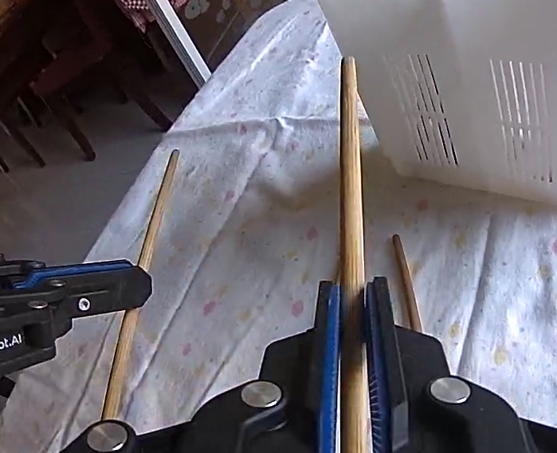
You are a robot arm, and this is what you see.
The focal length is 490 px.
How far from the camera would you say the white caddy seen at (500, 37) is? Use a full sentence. Looking through the camera, the white caddy seen at (500, 37) is about 16.7 centimeters away.
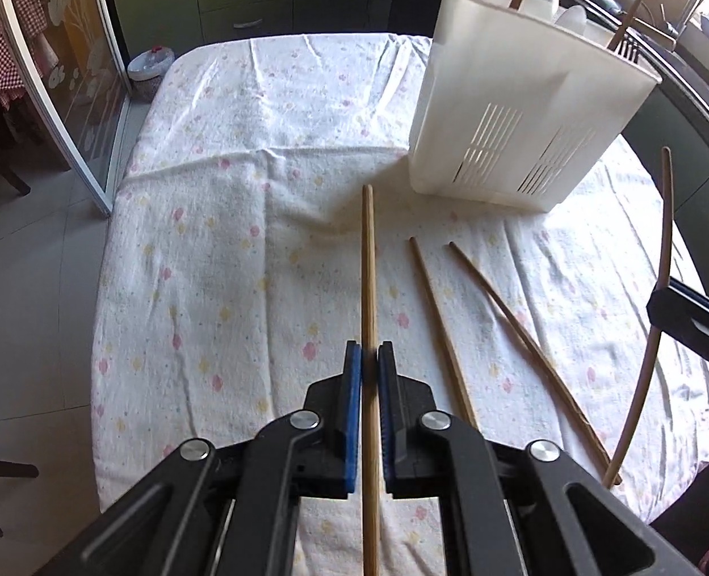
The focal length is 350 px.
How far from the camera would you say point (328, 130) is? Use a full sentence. Looking through the camera, point (328, 130) is about 27.6 centimeters away.
